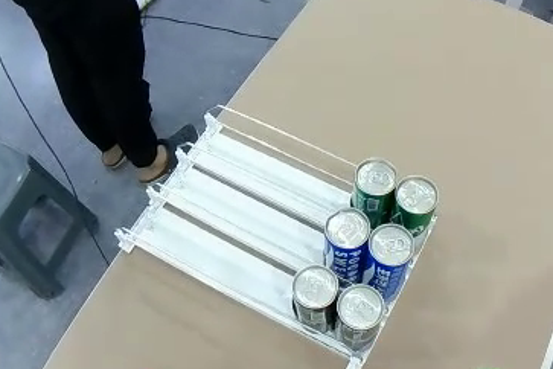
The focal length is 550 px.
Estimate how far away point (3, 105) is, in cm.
201.7
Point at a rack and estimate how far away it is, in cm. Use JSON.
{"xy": [238, 217], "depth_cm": 77.0}
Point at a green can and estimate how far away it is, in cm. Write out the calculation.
Pixel: (373, 197)
Edges: (354, 192), (393, 195)
Apparent size = √((393 − 354)² + (195 − 192)²) = 39 px
Physical size ≈ 4.7 cm
Depth = focal length × physical size ÷ apparent size = 550 × 4.7 ÷ 39 = 66.3 cm
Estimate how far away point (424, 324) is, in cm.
70.9
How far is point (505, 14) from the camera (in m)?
0.98
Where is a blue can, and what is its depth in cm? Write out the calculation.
Pixel: (346, 227)
Edges: (326, 246), (366, 246)
Apparent size = 366 − 326 = 40 px
Physical size ≈ 4.4 cm
Depth = focal length × physical size ÷ apparent size = 550 × 4.4 ÷ 40 = 60.5 cm
